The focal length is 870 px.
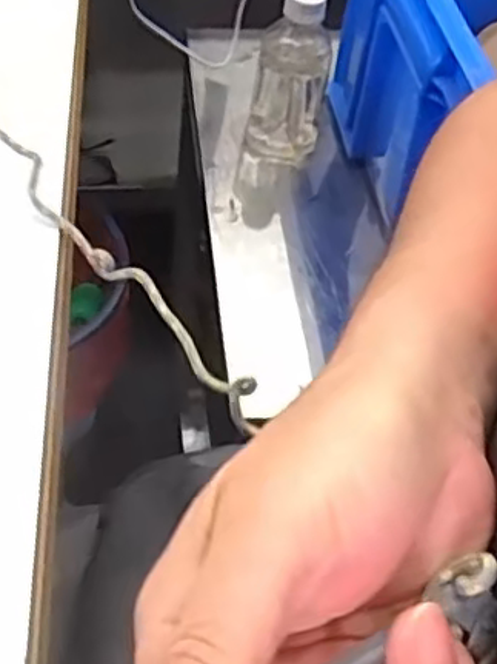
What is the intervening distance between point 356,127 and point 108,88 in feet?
1.382

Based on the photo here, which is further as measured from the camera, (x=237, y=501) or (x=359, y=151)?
(x=359, y=151)

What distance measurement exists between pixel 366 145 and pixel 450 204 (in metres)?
0.458

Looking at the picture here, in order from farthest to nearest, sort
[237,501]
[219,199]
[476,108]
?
[219,199], [476,108], [237,501]

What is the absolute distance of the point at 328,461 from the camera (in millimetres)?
179

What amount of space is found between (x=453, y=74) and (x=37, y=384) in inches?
14.70

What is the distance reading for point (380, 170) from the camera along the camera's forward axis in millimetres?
739

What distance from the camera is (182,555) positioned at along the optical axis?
0.187 m

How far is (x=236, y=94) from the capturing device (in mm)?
784

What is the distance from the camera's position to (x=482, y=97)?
1.120 feet

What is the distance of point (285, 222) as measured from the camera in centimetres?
69.6

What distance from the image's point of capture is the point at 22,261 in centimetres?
29.4

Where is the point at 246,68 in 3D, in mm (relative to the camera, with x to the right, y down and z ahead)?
(-2, -250, 804)

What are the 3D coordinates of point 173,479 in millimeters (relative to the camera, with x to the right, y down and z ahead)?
(-37, 69, 420)

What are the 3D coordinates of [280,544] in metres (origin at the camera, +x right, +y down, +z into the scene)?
(0.006, 0.040, 0.169)

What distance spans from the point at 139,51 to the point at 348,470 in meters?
0.955

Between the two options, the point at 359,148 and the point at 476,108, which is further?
the point at 359,148

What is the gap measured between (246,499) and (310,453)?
0.016 metres

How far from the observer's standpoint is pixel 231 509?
0.586 feet

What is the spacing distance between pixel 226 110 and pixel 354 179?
13.3 cm

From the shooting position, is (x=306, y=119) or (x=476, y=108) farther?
(x=306, y=119)

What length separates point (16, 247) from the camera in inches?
11.61

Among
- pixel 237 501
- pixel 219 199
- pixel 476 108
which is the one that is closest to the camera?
pixel 237 501
